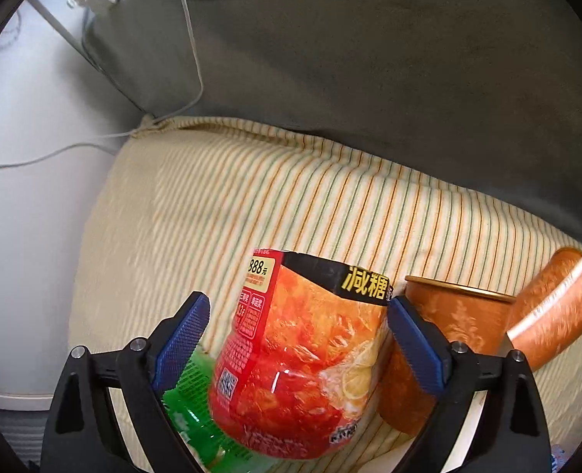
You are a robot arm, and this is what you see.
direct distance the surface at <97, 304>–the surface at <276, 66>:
33 centimetres.
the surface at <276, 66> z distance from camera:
15 centimetres.
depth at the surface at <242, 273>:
17 centimetres.
